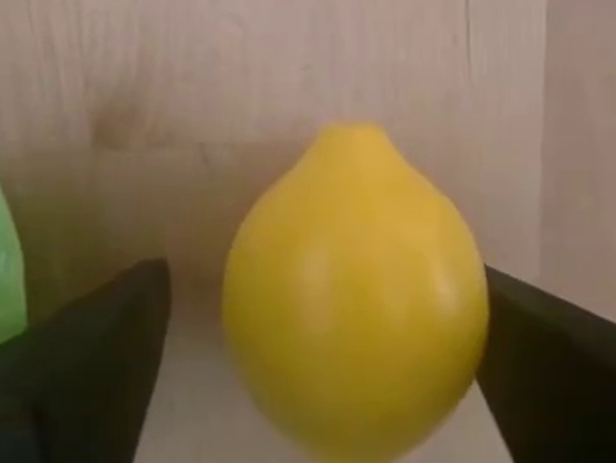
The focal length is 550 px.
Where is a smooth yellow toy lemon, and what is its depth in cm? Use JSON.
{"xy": [358, 288], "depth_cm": 7.5}
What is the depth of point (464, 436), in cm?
12.1
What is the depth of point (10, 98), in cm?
9.8
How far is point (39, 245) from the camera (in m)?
0.101
